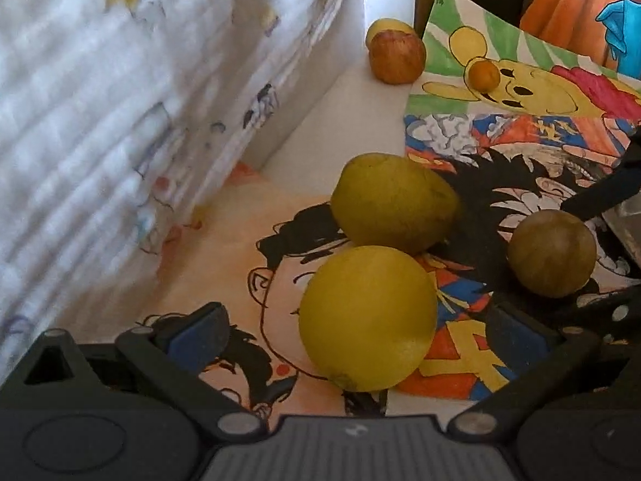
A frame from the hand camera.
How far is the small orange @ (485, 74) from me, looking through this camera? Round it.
about 42cm
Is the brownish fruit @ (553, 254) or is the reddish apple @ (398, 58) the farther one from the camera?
the reddish apple
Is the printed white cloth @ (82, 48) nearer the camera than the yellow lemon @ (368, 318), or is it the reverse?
the printed white cloth
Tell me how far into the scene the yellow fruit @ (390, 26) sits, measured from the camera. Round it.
about 45cm
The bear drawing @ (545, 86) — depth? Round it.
about 45cm
